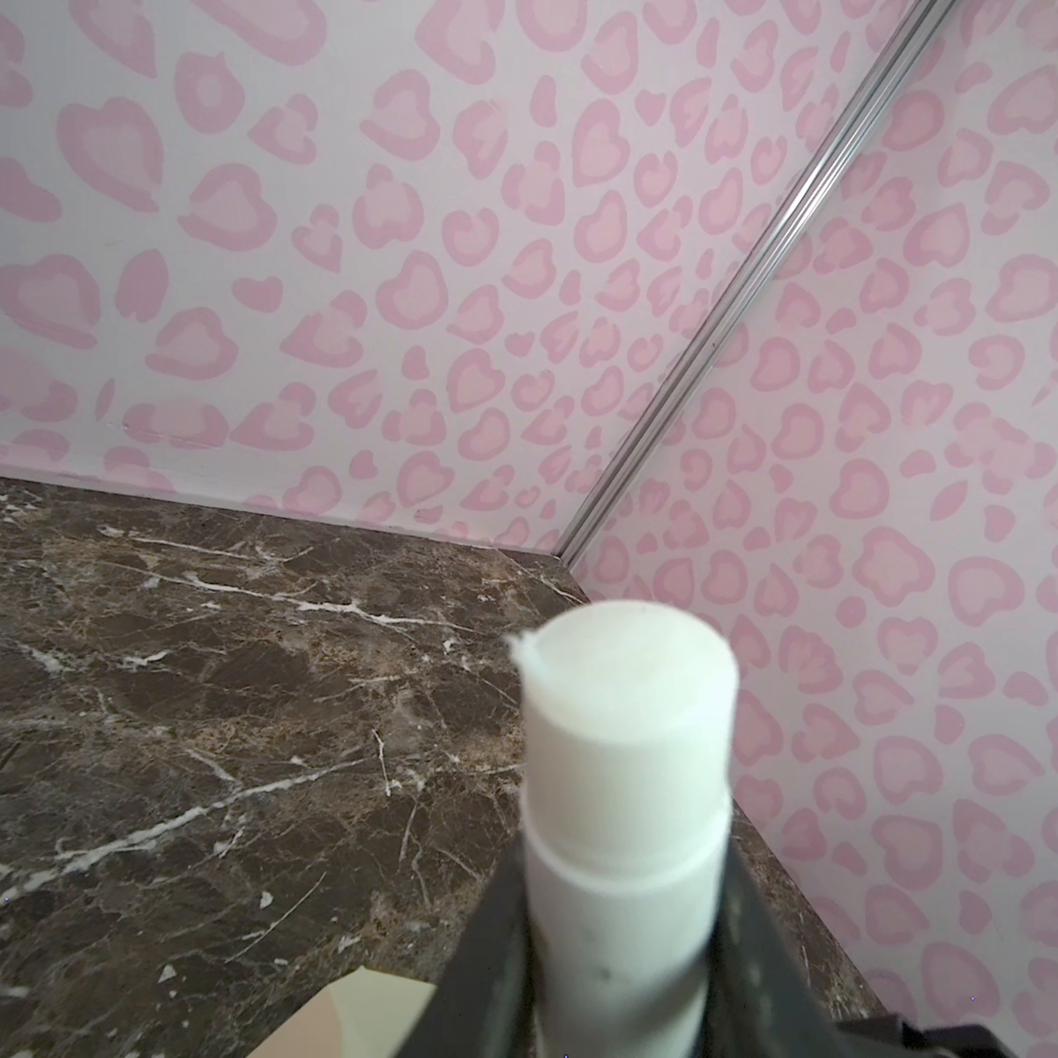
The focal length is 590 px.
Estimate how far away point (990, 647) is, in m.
0.63
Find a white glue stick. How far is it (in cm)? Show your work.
Position in the image: (631, 677)
Opposite edges: (522, 829), (728, 829)
Apparent size = 728 - 522 = 206 px
Physical size ≈ 2.3 cm
Distance = focal length · physical size / apparent size = 590 · 2.3 / 206 = 6.6 cm
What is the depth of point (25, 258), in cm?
40.5
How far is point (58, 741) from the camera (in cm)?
33.1
